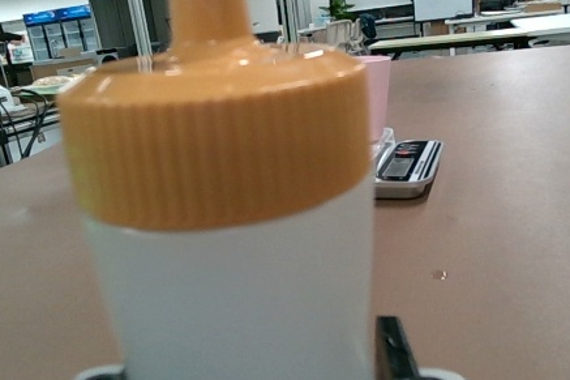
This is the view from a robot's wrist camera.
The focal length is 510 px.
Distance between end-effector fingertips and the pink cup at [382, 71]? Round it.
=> Approximately 38 cm.
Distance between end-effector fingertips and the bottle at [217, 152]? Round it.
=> Approximately 11 cm.
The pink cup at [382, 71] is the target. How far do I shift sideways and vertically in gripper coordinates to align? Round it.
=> Right 8 cm, then up 10 cm.
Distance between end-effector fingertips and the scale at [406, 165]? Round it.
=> Approximately 34 cm.
